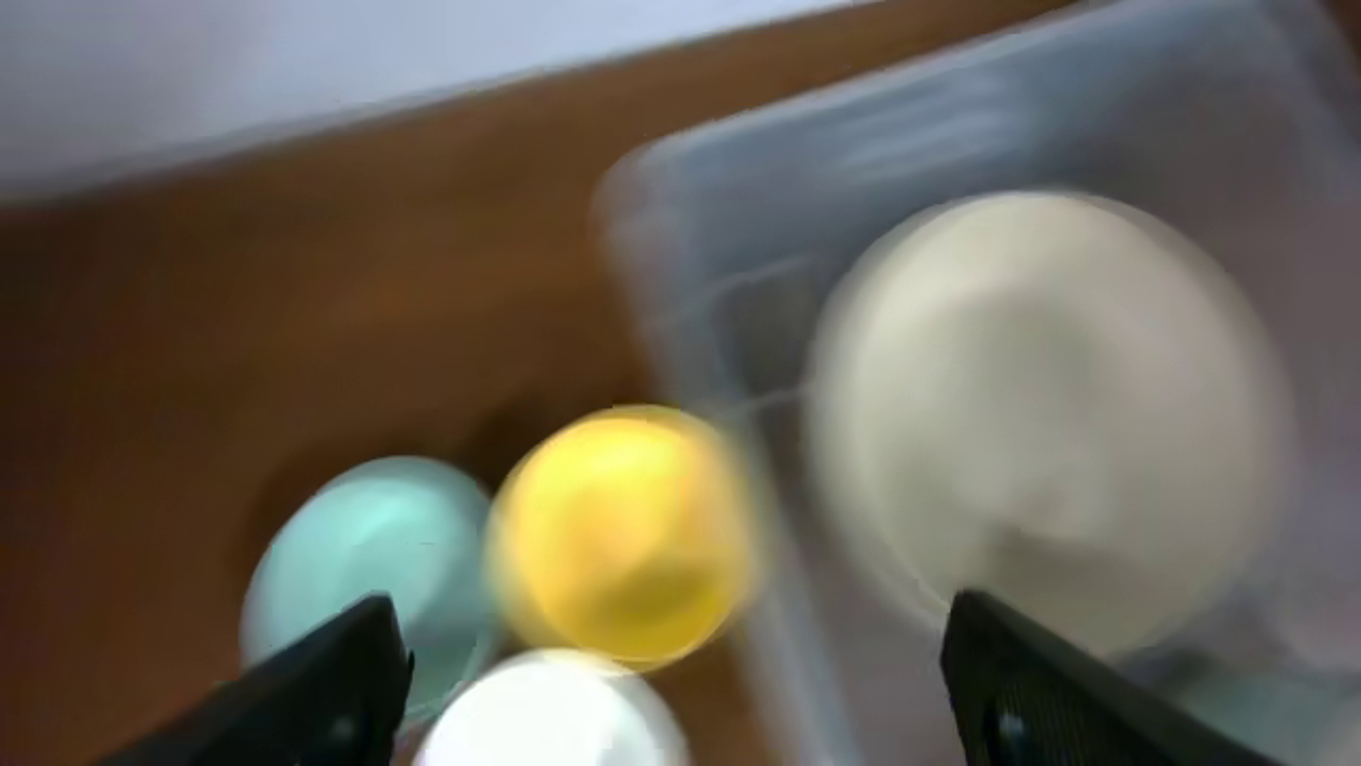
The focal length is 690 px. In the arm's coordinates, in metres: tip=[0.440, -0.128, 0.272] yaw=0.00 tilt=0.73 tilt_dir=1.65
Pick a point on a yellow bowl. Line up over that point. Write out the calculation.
Yellow bowl: pixel (617, 541)
Spot straight below the gripper: (714, 589)
Offset right in the picture ≈ -0.052 m
Offset up in the picture ≈ 0.024 m
Picture right, in the arm's axes = (cos(yaw), sin(yaw)) = (cos(0.00), sin(0.00)) = (1.000, 0.000)
Picture up, in the arm's axes = (-sin(yaw), cos(yaw)) = (0.000, 1.000)
Move = offset right * picture right + offset up * picture up = -0.052 * (1.000, 0.000) + 0.024 * (0.000, 1.000) = (-0.052, 0.024) m
Target = tip + move = (0.440, -0.128) + (-0.052, 0.024) = (0.388, -0.104) m
Distance to move = sqrt((-0.052)^2 + 0.024^2) = 0.057 m
Lined up already (within 0.02 m)? 0.057 >= 0.02, so no
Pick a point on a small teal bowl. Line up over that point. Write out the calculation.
Small teal bowl: pixel (379, 535)
Spot straight below the gripper: (714, 589)
Offset right in the picture ≈ -0.184 m
Offset up in the picture ≈ 0.026 m
Picture right, in the arm's axes = (cos(yaw), sin(yaw)) = (cos(0.00), sin(0.00)) = (1.000, 0.000)
Picture up, in the arm's axes = (-sin(yaw), cos(yaw)) = (0.000, 1.000)
Move = offset right * picture right + offset up * picture up = -0.184 * (1.000, 0.000) + 0.026 * (0.000, 1.000) = (-0.184, 0.026) m
Target = tip + move = (0.440, -0.128) + (-0.184, 0.026) = (0.256, -0.102) m
Distance to move = sqrt((-0.184)^2 + 0.026^2) = 0.186 m
Lined up already (within 0.02 m)? 0.186 >= 0.02, so no
